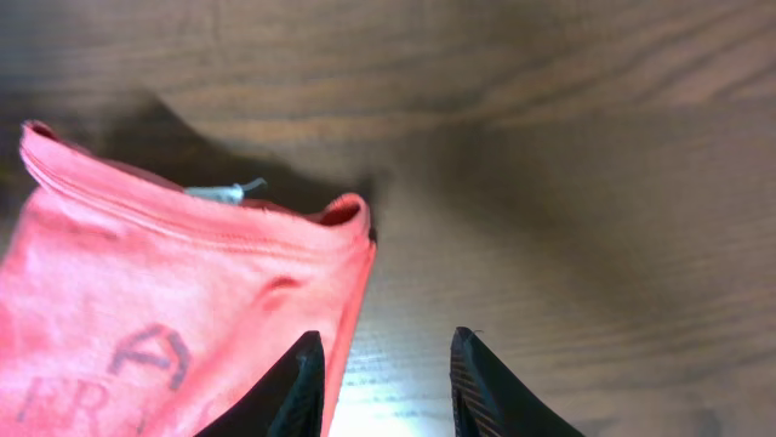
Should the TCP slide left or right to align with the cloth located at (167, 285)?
left
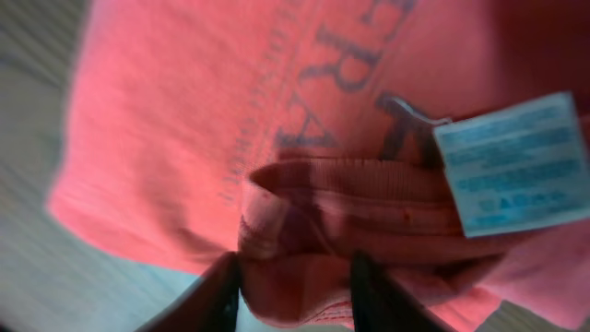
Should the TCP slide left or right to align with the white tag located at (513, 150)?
right
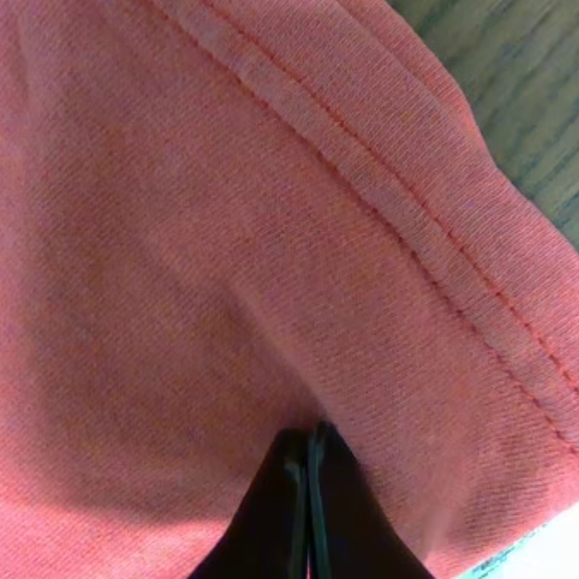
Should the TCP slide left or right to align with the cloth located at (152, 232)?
left
